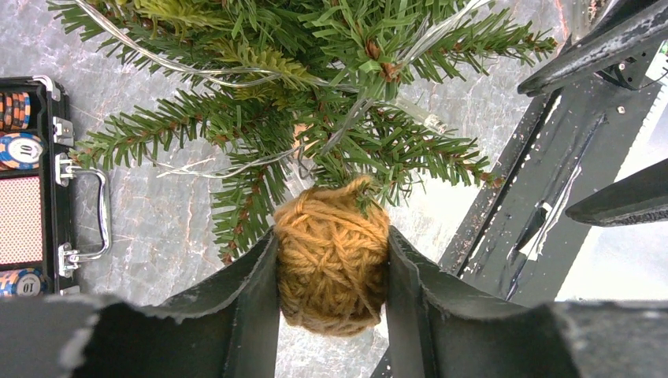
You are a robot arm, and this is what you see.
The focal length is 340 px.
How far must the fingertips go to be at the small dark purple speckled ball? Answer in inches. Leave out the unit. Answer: not in frame
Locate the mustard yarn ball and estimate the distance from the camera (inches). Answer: column 331, row 264, 4.7 in
